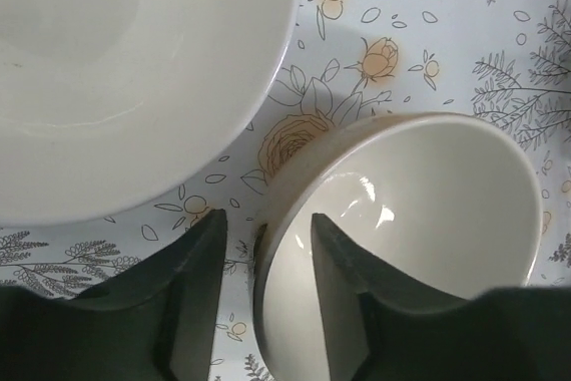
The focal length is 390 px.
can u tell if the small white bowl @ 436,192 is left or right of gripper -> right
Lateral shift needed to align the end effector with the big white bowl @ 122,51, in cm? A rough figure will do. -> 5 centimetres to the left
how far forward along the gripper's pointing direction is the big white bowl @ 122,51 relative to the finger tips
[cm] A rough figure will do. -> approx. 3 centimetres
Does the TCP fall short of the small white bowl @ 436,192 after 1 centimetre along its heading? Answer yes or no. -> yes
